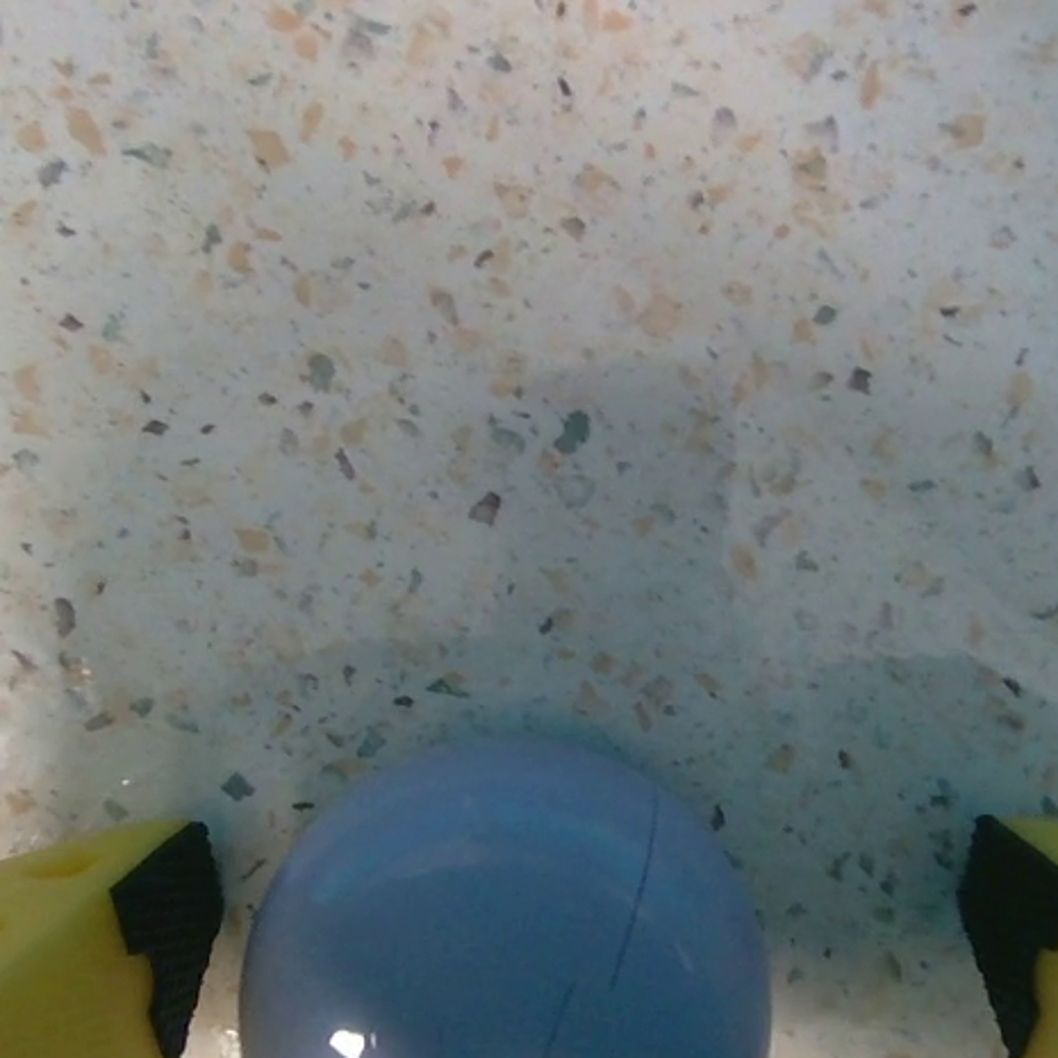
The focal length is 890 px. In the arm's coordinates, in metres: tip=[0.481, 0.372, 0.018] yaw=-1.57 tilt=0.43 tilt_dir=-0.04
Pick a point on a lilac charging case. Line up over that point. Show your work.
Lilac charging case: pixel (506, 933)
Going straight down, the gripper lands at: (590, 863)
Error right in the image ≈ -0.008 m
Error up in the image ≈ 0.001 m
Image right, in the arm's axes = (cos(yaw), sin(yaw)) = (cos(-1.57), sin(-1.57)) = (0.001, -1.000)
Image up, in the arm's axes = (-sin(yaw), cos(yaw)) = (1.000, 0.001)
Move = error right × image right + error up × image up = -0.008 × (0.001, -1.000) + 0.001 × (1.000, 0.001) = (0.001, 0.008) m
New position = tip + move = (0.481, 0.372) + (0.001, 0.008) = (0.482, 0.380) m
Length of the move = √(0.001² + 0.008²) = 0.008 m
Lined up to begin with (within 0.02 m)? 0.008 < 0.02, so yes
